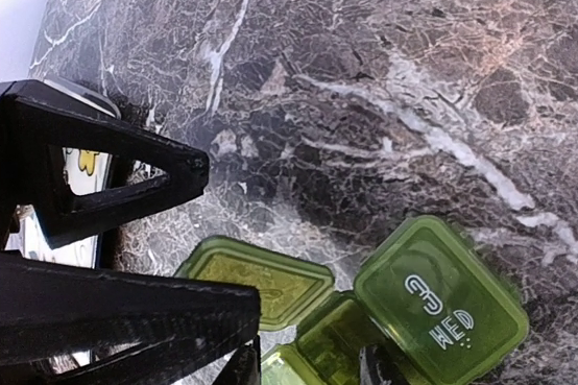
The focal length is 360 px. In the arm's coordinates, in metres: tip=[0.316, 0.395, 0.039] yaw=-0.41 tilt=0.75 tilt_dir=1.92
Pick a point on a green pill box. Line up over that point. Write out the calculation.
Green pill box: at (426, 301)
Where the gripper would land: (309, 360)
Gap right in the picture: about 0.033 m
Gap up in the picture: about 0.022 m
Picture right, in the arm's axes = (cos(yaw), sin(yaw)) = (cos(-0.41), sin(-0.41)) = (0.917, -0.399)
Picture up, in the arm's axes = (-sin(yaw), cos(yaw)) = (0.399, 0.917)
Move = gap right * picture right + gap up * picture up = 0.033 * (0.917, -0.399) + 0.022 * (0.399, 0.917) = (0.039, 0.007) m
Target = tip + move = (0.316, 0.395) + (0.039, 0.007) = (0.355, 0.402) m
Distance to move = sqrt(0.039^2 + 0.007^2) = 0.040 m
Lined up before moving (within 0.02 m)? 0.040 >= 0.02, so no
